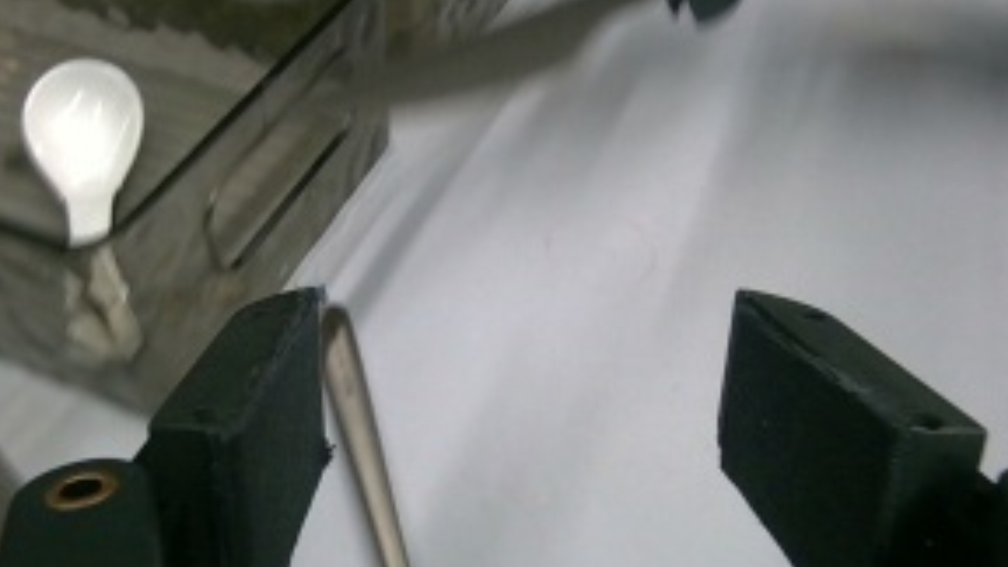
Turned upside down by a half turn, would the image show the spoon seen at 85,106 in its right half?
yes
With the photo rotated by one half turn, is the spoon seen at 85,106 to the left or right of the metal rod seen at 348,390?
right
